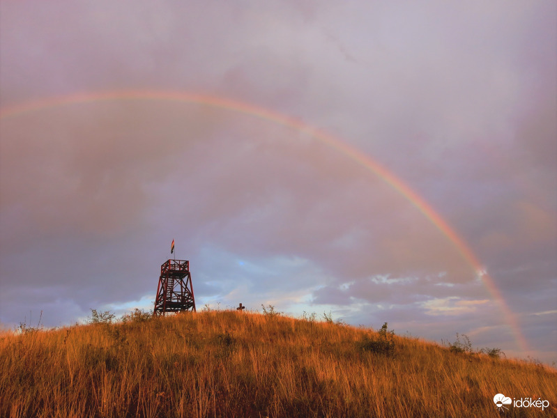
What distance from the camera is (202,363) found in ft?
21.9

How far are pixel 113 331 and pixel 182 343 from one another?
288 cm

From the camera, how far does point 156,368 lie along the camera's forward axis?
613cm

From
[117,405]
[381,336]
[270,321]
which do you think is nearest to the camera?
[117,405]

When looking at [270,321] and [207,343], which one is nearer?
[207,343]

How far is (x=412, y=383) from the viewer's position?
6559mm

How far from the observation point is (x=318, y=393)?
5.26 metres

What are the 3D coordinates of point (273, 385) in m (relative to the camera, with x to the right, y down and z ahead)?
(-0.09, 3.09, 5.40)

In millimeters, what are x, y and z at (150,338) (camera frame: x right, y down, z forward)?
(-4083, 4139, 9820)

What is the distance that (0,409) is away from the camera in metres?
4.20

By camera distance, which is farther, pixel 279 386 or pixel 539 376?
pixel 539 376

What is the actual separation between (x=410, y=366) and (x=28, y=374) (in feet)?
30.6

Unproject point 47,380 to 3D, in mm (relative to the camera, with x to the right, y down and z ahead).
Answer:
(-3962, 2930, 5281)

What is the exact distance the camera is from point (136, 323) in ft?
46.5

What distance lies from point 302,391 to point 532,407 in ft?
13.6

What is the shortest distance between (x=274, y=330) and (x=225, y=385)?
343 inches

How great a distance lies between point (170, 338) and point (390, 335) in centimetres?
822

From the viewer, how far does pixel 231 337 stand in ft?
34.3

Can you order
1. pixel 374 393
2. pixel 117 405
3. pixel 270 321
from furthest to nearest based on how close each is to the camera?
pixel 270 321
pixel 374 393
pixel 117 405

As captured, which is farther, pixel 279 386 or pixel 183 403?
pixel 279 386

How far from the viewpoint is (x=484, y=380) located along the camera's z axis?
7.55 metres

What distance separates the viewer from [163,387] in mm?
5254

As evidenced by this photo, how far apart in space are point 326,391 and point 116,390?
347 cm
